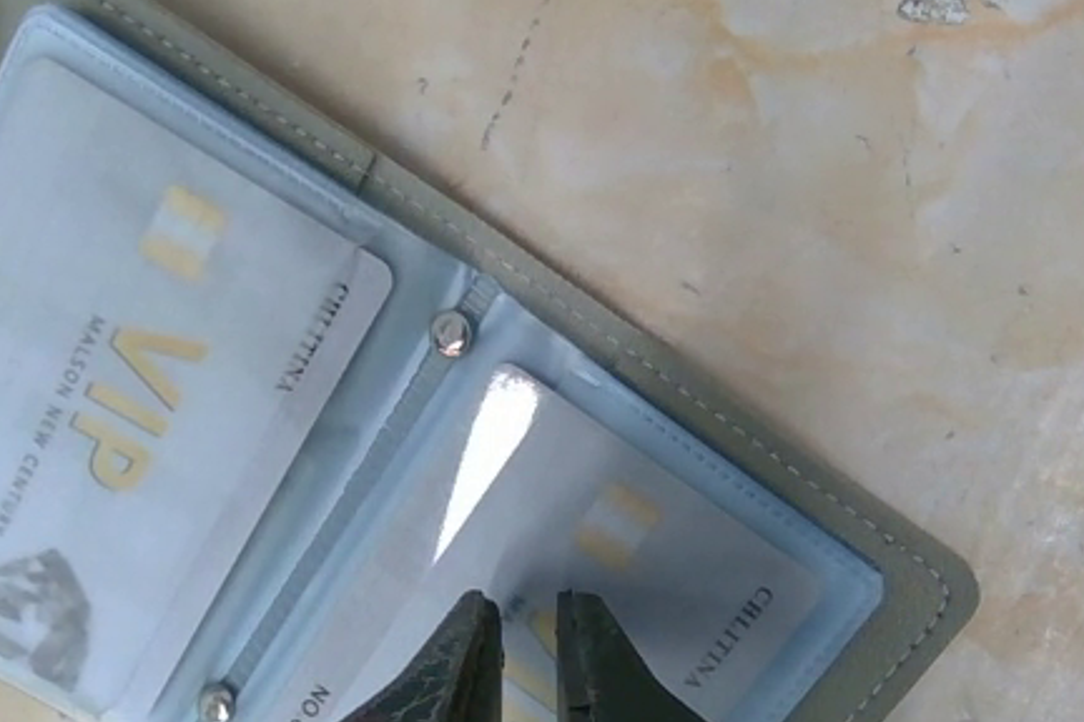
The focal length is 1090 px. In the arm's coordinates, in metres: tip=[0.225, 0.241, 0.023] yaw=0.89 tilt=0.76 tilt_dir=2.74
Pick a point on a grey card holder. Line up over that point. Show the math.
Grey card holder: pixel (490, 444)
Going straight down, the gripper lands at: (544, 599)
Gap right in the picture ≈ -0.008 m
Gap up in the picture ≈ 0.022 m
Picture right, in the arm's axes = (cos(yaw), sin(yaw)) = (cos(0.89), sin(0.89)) = (0.629, 0.777)
Picture up, in the arm's axes = (-sin(yaw), cos(yaw)) = (-0.777, 0.629)
Move = gap right * picture right + gap up * picture up = -0.008 * (0.629, 0.777) + 0.022 * (-0.777, 0.629) = (-0.022, 0.008) m
Target = tip + move = (0.225, 0.241) + (-0.022, 0.008) = (0.203, 0.249) m
Length of the move = sqrt((-0.022)^2 + 0.008^2) = 0.023 m
Lined up before moving (within 0.02 m)? 0.023 >= 0.02, so no
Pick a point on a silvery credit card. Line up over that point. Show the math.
Silvery credit card: pixel (126, 332)
Going straight down, the gripper lands at: (544, 599)
Gap right in the picture ≈ -0.056 m
Gap up in the picture ≈ 0.038 m
Picture right, in the arm's axes = (cos(yaw), sin(yaw)) = (cos(0.89), sin(0.89)) = (0.629, 0.777)
Picture up, in the arm's axes = (-sin(yaw), cos(yaw)) = (-0.777, 0.629)
Move = gap right * picture right + gap up * picture up = -0.056 * (0.629, 0.777) + 0.038 * (-0.777, 0.629) = (-0.065, -0.020) m
Target = tip + move = (0.225, 0.241) + (-0.065, -0.020) = (0.160, 0.221) m
Length of the move = sqrt((-0.065)^2 + (-0.020)^2) = 0.068 m
Lined up before moving (within 0.02 m)? 0.068 >= 0.02, so no
